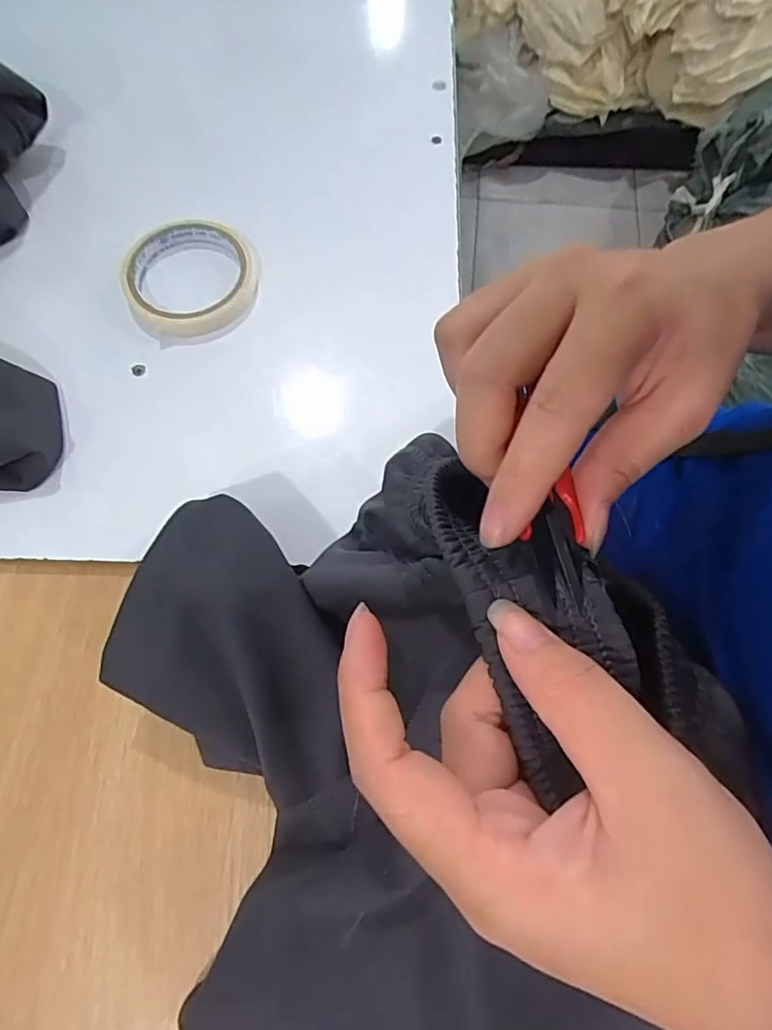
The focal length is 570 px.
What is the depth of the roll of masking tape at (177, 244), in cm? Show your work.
Edges: (122, 280), (258, 280)
True size ~ 9.5 cm
Size in the image = 258 - 122 = 136 px
Depth = focal length * true size / size in the image = 570 * 9.5 / 136 = 39.8 cm
